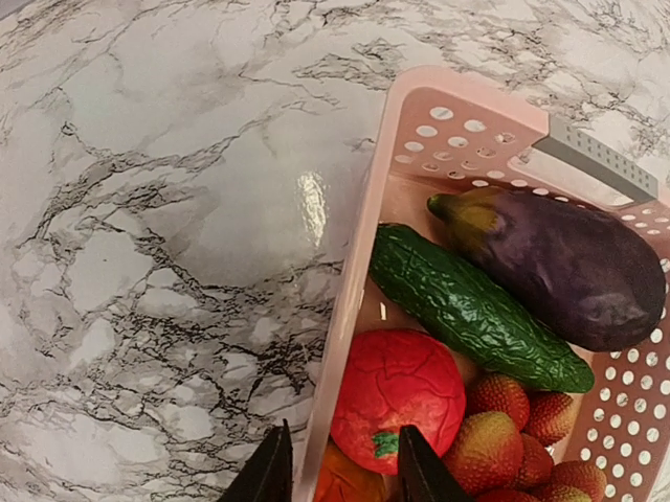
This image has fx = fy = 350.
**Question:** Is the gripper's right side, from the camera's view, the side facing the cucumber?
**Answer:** yes

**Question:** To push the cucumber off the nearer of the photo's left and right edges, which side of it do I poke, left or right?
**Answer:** left

